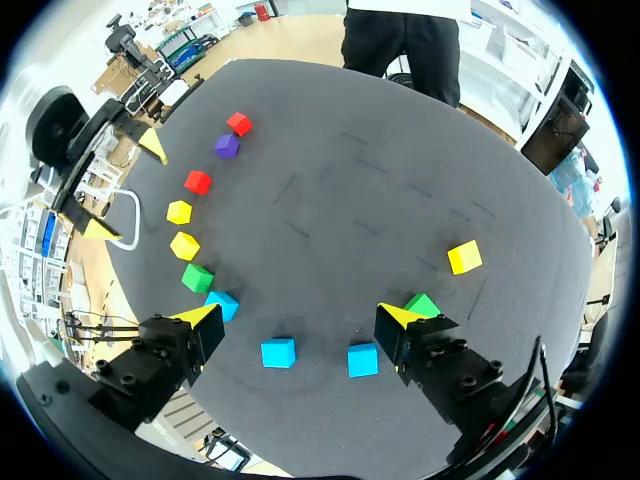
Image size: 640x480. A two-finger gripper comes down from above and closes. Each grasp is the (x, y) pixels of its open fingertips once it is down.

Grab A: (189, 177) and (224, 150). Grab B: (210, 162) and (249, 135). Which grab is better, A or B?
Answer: B

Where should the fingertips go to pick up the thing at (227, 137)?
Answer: [[213, 153], [246, 144]]

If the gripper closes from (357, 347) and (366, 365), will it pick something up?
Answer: No

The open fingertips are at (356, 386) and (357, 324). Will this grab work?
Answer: Yes

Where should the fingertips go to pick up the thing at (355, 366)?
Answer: [[339, 359], [385, 353]]

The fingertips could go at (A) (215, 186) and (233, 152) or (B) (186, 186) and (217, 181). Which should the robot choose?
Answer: B

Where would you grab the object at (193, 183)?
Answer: [[192, 202], [209, 168]]

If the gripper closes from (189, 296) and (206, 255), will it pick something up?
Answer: Yes

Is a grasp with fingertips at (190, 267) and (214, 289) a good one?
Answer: Yes

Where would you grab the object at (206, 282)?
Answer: [[190, 294], [208, 258]]

